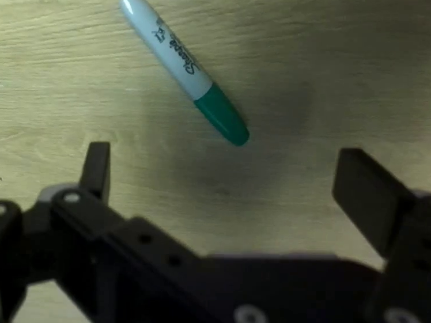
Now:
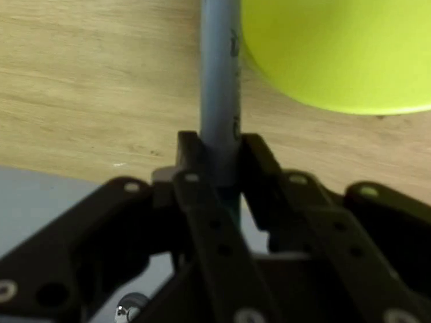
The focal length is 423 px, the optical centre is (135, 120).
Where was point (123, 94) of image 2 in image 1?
hidden
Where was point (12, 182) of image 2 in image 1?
out of view
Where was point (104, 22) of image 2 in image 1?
hidden
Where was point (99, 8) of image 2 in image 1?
hidden
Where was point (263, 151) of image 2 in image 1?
on the gripper
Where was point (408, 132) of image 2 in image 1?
out of view
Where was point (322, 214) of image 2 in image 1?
on the gripper
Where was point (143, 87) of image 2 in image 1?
hidden
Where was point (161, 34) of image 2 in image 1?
out of view
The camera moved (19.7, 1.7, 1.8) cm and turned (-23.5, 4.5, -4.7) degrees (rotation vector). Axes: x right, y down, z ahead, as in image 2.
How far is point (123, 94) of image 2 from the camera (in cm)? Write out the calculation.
In image 1: hidden, so can't triangulate
Depth by eye ≈ 40.4 cm
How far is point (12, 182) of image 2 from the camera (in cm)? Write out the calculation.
In image 1: out of view, so can't triangulate
Depth by eye ≈ 84.9 cm
